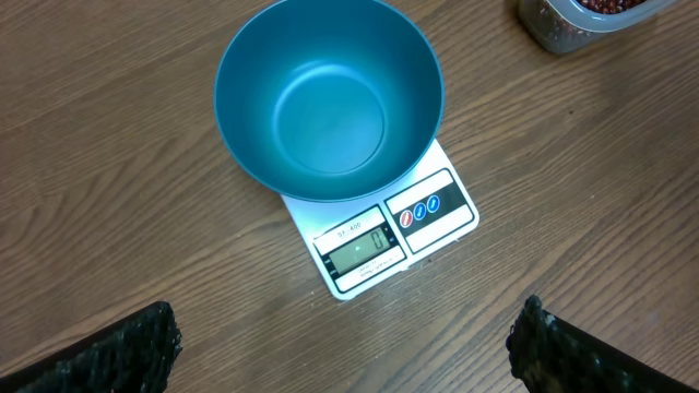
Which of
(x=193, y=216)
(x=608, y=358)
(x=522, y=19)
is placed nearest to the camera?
(x=608, y=358)

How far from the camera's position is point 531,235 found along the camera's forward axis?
13.27 inches

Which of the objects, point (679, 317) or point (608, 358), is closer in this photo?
point (608, 358)

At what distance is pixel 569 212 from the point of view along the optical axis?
0.342 metres

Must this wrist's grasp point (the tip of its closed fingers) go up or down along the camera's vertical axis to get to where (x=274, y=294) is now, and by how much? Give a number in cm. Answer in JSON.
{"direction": "down", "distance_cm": 5.5}

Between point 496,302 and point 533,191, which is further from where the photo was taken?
point 533,191

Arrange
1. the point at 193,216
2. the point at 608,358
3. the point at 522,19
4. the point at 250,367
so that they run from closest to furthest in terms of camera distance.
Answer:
1. the point at 608,358
2. the point at 250,367
3. the point at 193,216
4. the point at 522,19

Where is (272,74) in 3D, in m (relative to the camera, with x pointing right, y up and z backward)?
(-0.070, 0.109, -0.314)

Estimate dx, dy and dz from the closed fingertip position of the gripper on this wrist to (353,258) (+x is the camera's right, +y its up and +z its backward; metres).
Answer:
(0.003, -0.020, -0.220)

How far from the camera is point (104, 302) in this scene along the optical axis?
1.057 feet

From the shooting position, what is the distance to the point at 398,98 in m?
0.317

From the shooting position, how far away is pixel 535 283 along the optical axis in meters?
0.328

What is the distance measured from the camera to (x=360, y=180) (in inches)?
11.96

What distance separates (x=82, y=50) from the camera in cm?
37.8

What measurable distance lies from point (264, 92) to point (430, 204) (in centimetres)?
18.0

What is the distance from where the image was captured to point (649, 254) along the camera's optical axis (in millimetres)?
334

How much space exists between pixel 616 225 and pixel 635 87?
152 millimetres

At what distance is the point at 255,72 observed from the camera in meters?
0.298

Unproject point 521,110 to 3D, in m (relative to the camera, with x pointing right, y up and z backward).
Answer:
(0.176, 0.089, -0.364)

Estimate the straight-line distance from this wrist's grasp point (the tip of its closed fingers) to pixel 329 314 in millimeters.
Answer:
238

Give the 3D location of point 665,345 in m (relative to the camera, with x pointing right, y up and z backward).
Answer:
(0.285, -0.134, -0.318)

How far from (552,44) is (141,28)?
43.6 cm

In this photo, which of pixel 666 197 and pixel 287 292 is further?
pixel 666 197

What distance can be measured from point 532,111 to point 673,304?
0.221m

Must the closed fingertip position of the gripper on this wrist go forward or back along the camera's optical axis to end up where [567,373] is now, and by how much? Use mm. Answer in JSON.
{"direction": "back", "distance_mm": 19}

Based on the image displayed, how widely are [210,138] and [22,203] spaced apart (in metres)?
0.191

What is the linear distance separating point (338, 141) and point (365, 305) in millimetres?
150
